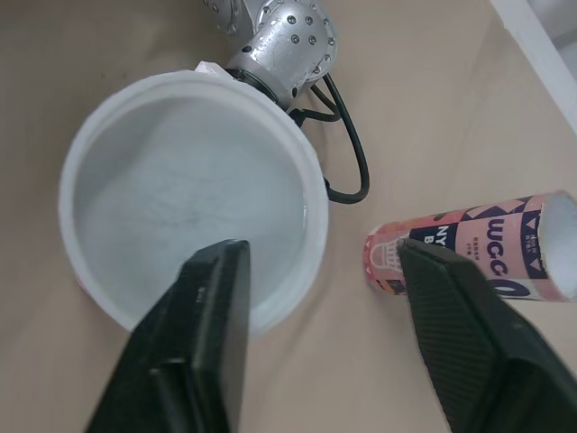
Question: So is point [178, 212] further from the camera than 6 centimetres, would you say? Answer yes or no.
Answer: yes

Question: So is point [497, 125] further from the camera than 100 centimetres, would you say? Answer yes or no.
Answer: no

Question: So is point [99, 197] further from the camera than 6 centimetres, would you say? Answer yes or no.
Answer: yes

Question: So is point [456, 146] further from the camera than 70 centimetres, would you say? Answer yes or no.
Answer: no

